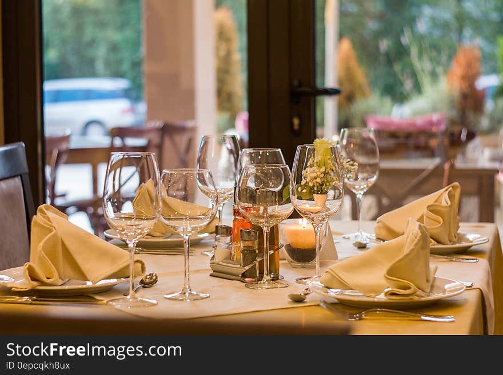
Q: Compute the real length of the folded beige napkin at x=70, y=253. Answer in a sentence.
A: The true length of the folded beige napkin at x=70, y=253, not its pixel size, is 0.18 metres.
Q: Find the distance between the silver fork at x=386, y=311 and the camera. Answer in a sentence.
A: The distance between the lens and the silver fork at x=386, y=311 is 1.55 metres.
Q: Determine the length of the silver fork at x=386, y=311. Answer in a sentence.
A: A ruler laid along the silver fork at x=386, y=311 would read about 0.19 metres.
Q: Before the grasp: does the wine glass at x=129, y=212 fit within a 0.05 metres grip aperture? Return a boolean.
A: false
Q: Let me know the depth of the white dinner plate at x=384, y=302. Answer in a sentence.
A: The distance from the camera to the white dinner plate at x=384, y=302 is 1.56 metres.
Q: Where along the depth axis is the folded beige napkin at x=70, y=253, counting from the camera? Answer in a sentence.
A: The depth of the folded beige napkin at x=70, y=253 is 1.71 metres.
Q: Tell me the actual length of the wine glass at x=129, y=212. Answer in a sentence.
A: The longest side of the wine glass at x=129, y=212 is approximately 0.23 metres.
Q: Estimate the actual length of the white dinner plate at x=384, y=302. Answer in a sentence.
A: The estimated length of the white dinner plate at x=384, y=302 is 0.22 metres.
